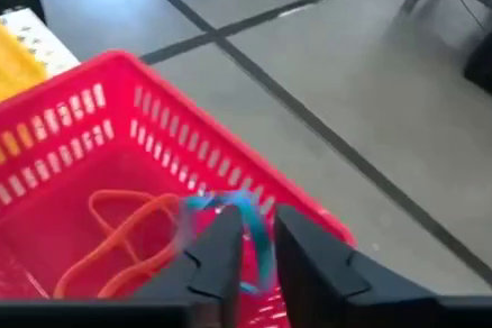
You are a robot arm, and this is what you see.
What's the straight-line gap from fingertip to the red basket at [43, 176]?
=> About 13.5 centimeters
